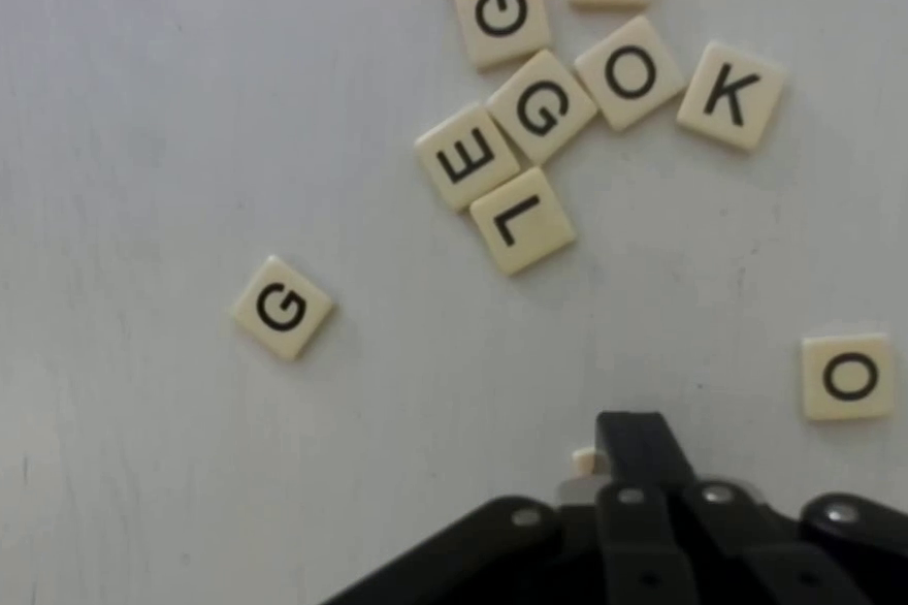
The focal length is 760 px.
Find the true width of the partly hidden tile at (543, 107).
approx. 19 millimeters
